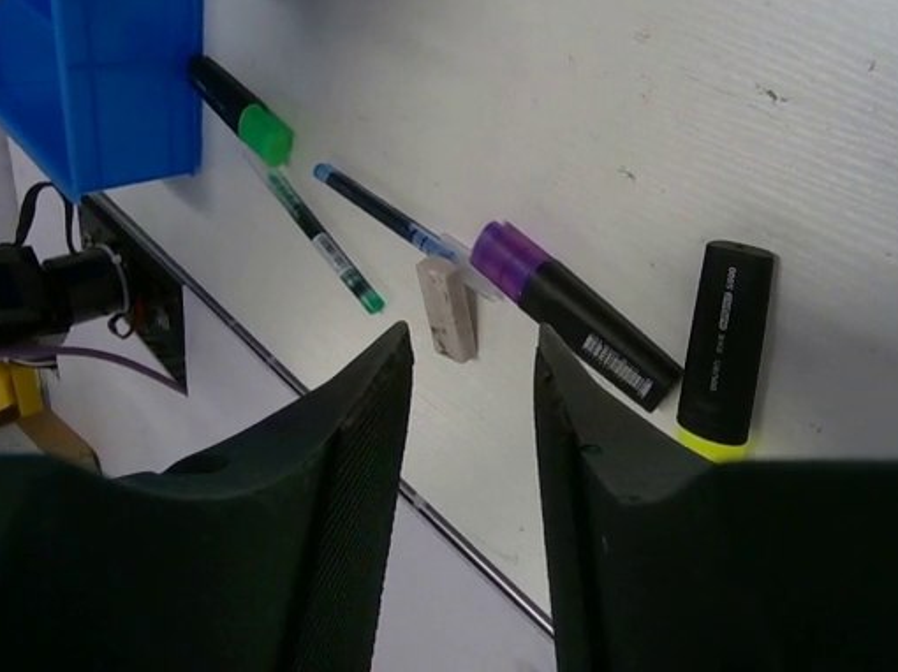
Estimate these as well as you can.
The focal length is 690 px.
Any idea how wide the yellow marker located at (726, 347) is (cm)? 2.6 cm
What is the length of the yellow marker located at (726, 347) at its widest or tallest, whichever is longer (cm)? 7.5 cm
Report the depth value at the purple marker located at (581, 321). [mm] 285 mm
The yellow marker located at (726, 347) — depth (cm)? 24.6 cm
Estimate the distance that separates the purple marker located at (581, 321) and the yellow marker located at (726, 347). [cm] 6.2 cm
